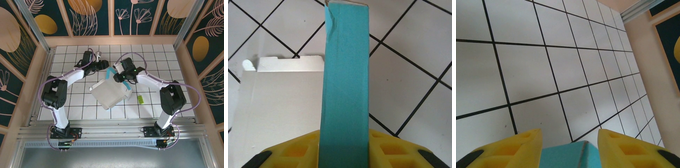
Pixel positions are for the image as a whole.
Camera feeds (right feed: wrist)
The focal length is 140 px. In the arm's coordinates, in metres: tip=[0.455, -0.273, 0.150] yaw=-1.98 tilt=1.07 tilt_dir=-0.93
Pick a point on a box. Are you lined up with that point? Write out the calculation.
Box: at (571, 156)
Spot straight below the gripper: (500, 138)
Offset right in the image ≈ 0.021 m
Offset up in the image ≈ -0.015 m
Image right, in the arm's axes = (cos(yaw), sin(yaw)) = (cos(-1.98), sin(-1.98)) = (-0.398, -0.917)
Image up, in the arm's axes = (-sin(yaw), cos(yaw)) = (0.917, -0.398)
Move = offset right × image right + offset up × image up = 0.021 × (-0.398, -0.917) + (-0.015) × (0.917, -0.398) = (-0.022, -0.013) m
Goal = tip + move = (0.455, -0.273) + (-0.022, -0.013) = (0.433, -0.286) m
Distance to move = √((-0.022)² + (-0.013)²) = 0.026 m
Lined up (within 0.02 m)? 0.026 ≥ 0.02, so no
